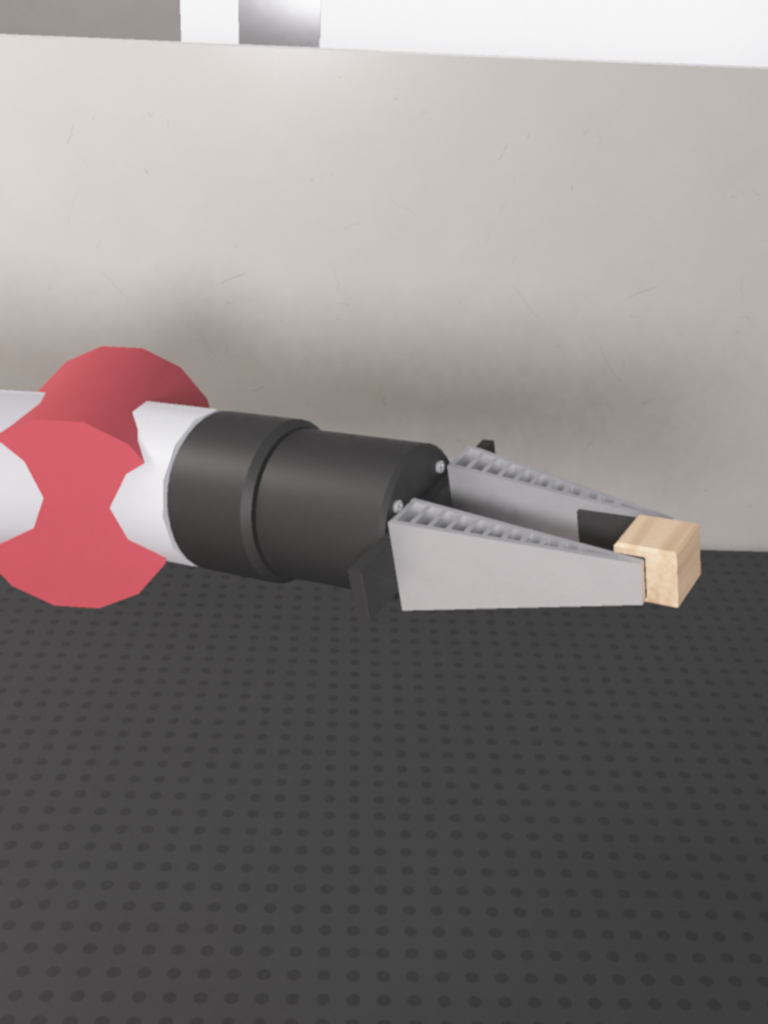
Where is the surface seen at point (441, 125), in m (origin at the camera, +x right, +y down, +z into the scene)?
(0.044, -0.293, 0.891)

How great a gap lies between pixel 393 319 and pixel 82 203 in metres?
0.259

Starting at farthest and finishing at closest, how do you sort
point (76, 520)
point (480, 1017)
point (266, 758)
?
1. point (266, 758)
2. point (480, 1017)
3. point (76, 520)

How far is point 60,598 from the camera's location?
0.530 metres

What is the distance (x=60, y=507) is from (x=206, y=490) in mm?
75

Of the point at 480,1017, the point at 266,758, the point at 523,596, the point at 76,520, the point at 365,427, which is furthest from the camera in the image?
the point at 365,427

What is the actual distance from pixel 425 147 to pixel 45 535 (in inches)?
20.13

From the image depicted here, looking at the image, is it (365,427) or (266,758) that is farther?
(365,427)

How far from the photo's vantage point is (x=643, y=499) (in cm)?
103.3

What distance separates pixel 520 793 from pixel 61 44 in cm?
62.2

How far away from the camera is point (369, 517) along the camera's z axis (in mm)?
443

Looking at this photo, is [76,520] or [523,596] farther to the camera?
[76,520]

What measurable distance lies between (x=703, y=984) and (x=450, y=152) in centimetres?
60.7

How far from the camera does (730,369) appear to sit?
0.982 m

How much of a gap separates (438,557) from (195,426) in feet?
0.429

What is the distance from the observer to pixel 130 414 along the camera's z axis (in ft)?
1.697

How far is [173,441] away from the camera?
495mm

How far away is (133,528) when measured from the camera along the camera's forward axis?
0.508 m

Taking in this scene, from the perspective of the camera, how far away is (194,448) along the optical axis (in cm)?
48.8

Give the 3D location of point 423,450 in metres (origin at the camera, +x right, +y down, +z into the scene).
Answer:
(0.015, -0.024, 0.459)

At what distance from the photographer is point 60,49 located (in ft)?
2.829

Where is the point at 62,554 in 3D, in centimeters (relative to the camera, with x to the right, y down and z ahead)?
(-14.2, 1.9, 52.0)

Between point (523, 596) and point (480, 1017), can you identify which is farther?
point (480, 1017)
